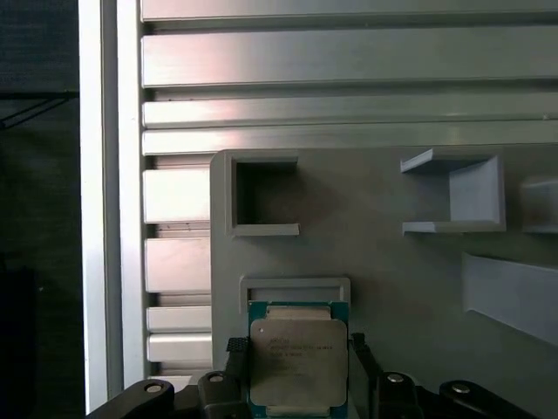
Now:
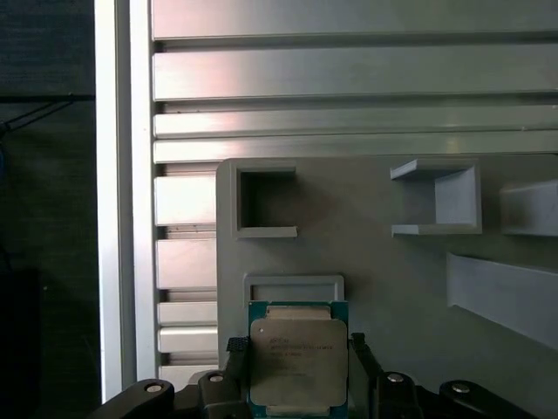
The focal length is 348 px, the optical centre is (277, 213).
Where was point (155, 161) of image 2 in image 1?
[144, 152]
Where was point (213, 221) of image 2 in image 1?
[207, 218]
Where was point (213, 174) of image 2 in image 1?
[207, 167]
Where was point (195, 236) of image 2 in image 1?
[188, 235]
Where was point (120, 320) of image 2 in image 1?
[106, 326]
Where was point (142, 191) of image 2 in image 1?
[130, 186]
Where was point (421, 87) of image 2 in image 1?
[434, 73]
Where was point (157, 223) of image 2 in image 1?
[146, 220]
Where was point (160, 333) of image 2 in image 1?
[150, 340]
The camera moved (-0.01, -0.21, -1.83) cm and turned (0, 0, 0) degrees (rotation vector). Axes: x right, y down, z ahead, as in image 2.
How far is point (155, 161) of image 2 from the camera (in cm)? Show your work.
Match in image 1: (144, 152)
Lens distortion: small
Without the rotation = (144, 152) rotated by (0, 0, 0) degrees = (144, 152)
Disparity in x = 144 - 155 = -11 px
Pixels from centre = 144 - 277 = -133 px
Depth = (focal length · move right - pixels from centre · move ahead) / disparity = (348 · (-0.01) - (-133) · (-1.83)) / (-11) = (-3.48 - 243.39) / (-11) = -246.87 / (-11) = 22.4 cm
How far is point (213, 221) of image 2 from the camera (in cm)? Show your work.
Match in image 1: (207, 218)
Lens distortion: small
Without the rotation = (207, 218) rotated by (0, 0, 0) degrees = (207, 218)
Disparity in x = 207 - 213 = -6 px, too small to triangulate
Depth ≈ 21.9 cm
